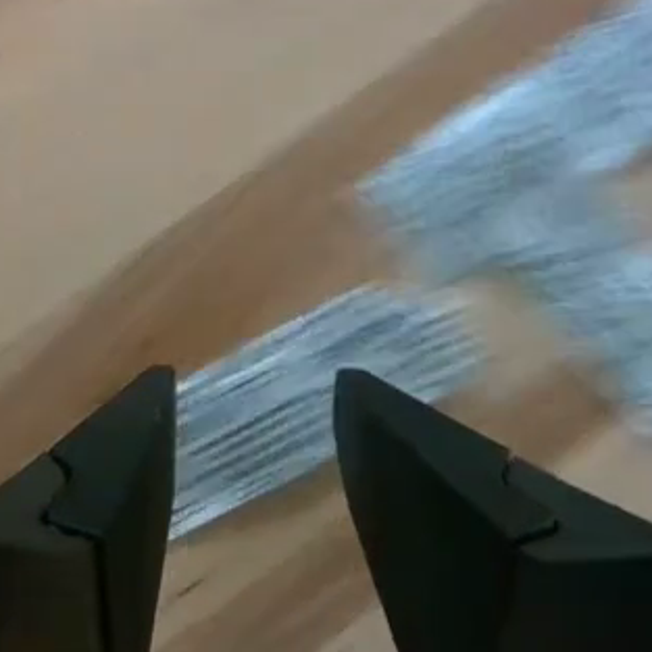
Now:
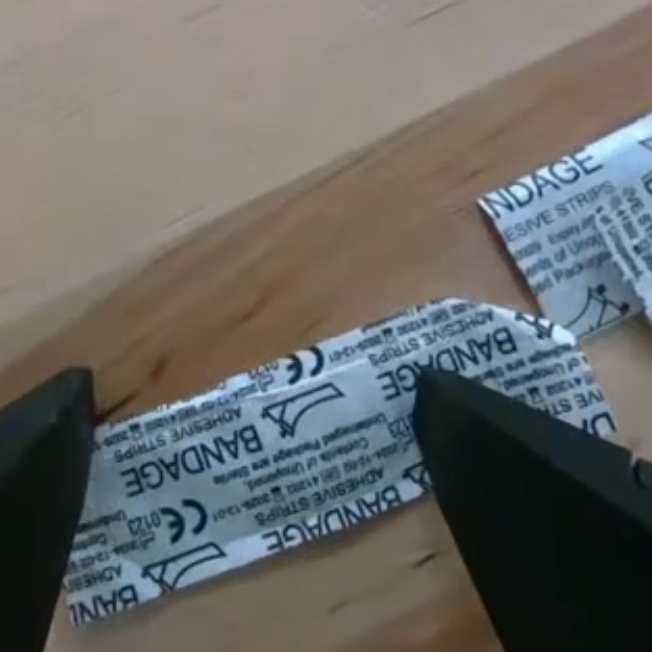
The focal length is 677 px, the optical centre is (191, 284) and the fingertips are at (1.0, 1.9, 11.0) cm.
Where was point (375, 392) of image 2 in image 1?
[309, 369]
